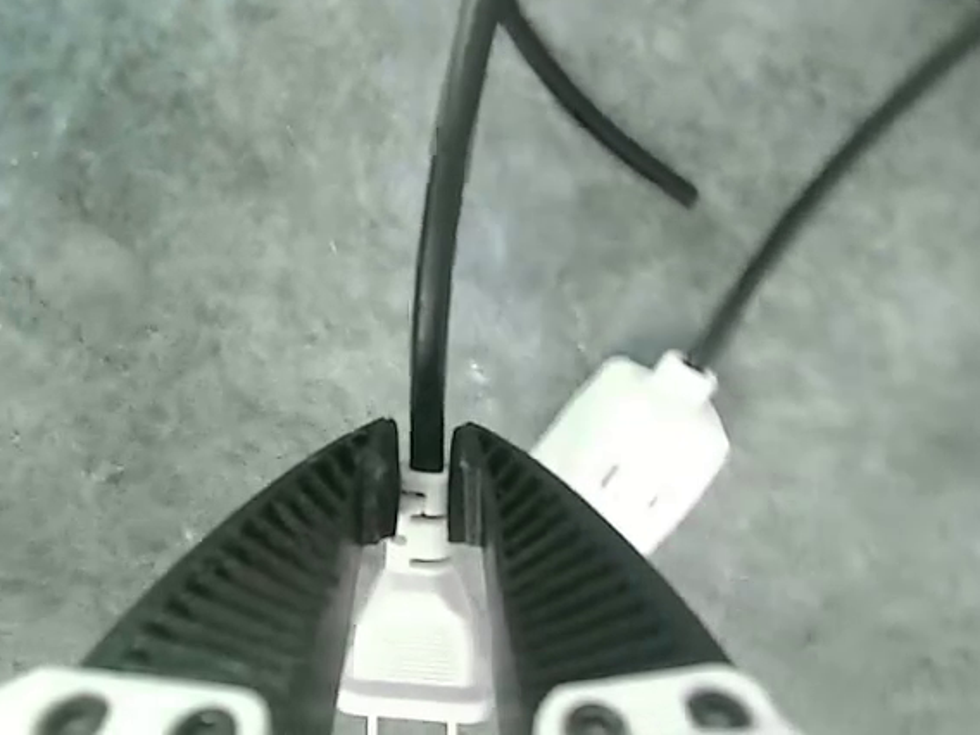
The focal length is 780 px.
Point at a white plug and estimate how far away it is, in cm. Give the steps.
Location: (639, 442)
Opposite edges: (587, 383), (705, 489)
Apparent size = sqrt((705 - 587)^2 + (489 - 383)^2) = 159 px
True size ≈ 3.2 cm
Depth = focal length * true size / apparent size = 780 * 3.2 / 159 = 15.7 cm
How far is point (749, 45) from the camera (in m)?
0.142
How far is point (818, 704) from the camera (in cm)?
21.9
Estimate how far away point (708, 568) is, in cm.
19.7
